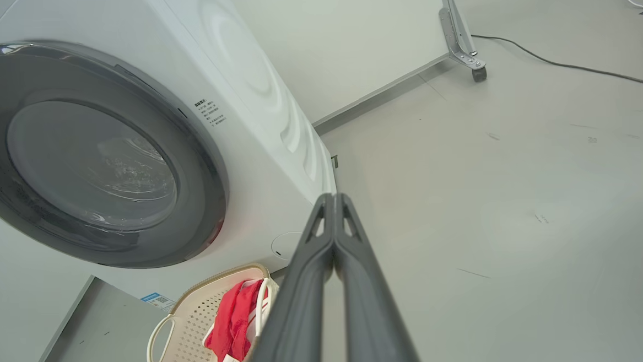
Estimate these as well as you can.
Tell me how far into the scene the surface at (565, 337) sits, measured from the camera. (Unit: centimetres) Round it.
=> 35
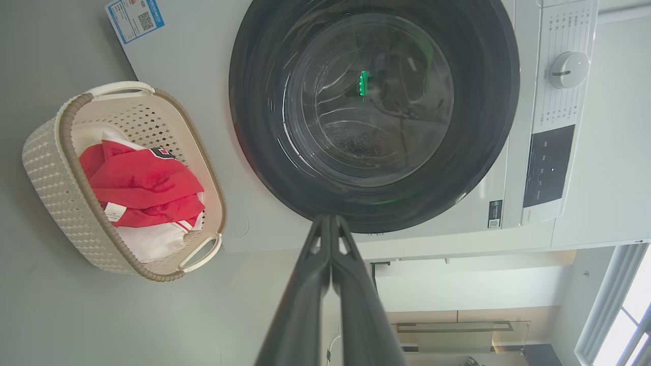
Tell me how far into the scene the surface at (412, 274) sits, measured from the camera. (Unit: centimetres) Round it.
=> 299
